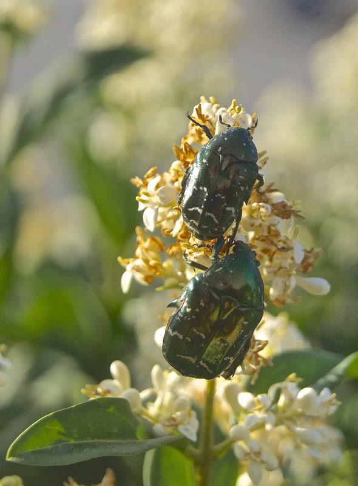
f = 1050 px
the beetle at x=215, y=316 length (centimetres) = 2.2
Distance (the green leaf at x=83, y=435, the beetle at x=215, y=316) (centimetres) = 2.8
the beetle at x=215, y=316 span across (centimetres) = 1.3
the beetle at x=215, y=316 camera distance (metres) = 0.166
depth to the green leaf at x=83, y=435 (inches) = 6.6
